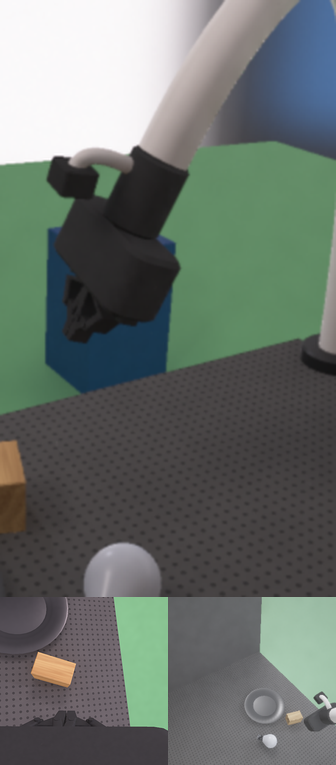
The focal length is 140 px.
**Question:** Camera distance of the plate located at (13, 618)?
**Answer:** 28.3 cm

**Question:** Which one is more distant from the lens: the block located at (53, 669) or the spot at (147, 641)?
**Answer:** the spot at (147, 641)

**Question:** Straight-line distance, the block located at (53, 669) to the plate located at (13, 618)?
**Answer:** 14.8 cm

